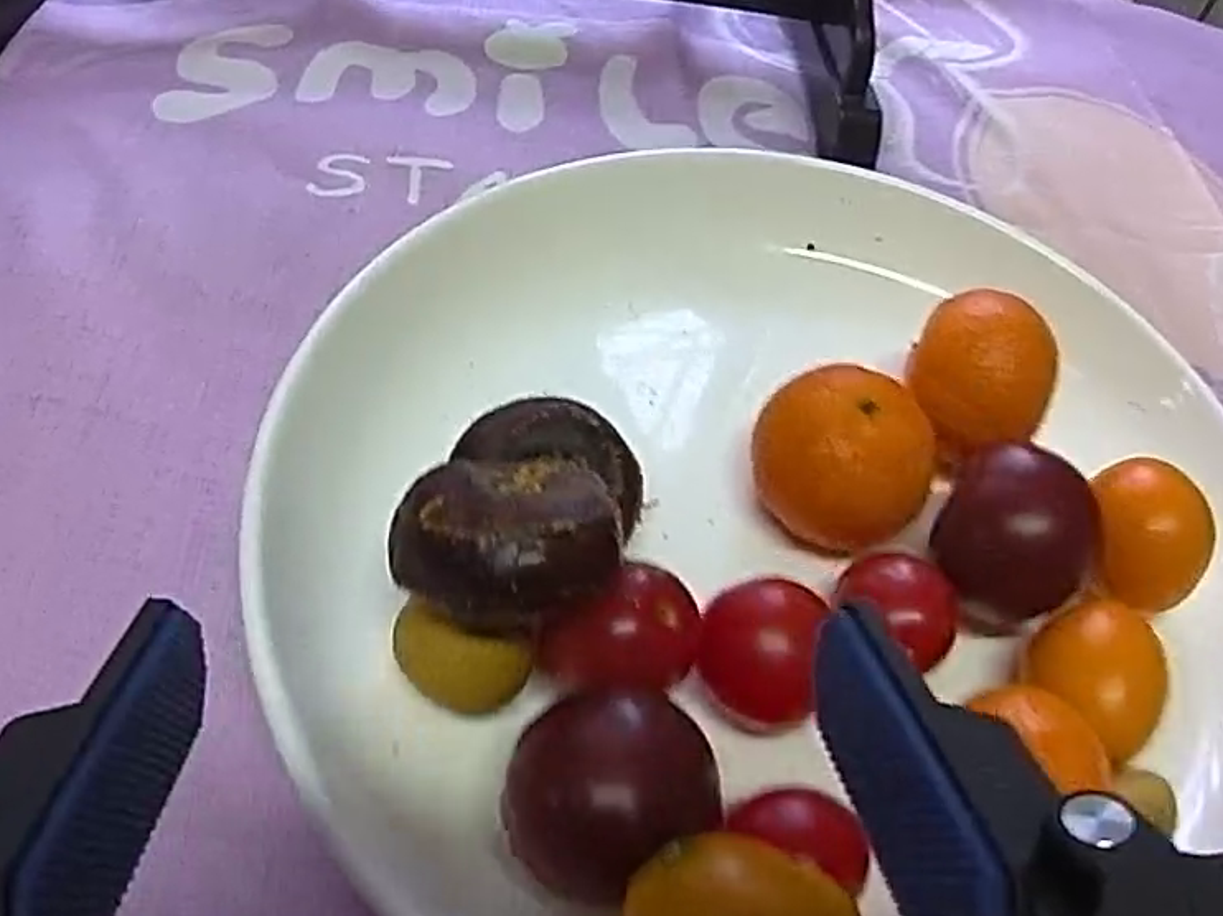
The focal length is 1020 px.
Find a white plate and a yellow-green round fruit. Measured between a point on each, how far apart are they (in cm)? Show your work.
White plate: pixel (663, 290), depth ~ 28.1 cm
Yellow-green round fruit: pixel (460, 669), depth ~ 18.7 cm
Offset in the image plane ~ 9.4 cm
Depth offset = 28.1 - 18.7 = 9.4 cm
Total distance = sqrt(offset in the image plane**2 + depth offset**2) = sqrt(9.4**2 + 9.4**2) = 13.3 cm
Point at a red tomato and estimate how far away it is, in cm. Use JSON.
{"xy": [754, 661], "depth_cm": 18.6}
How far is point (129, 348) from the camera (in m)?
0.258
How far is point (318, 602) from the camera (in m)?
0.197
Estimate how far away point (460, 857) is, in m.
0.170
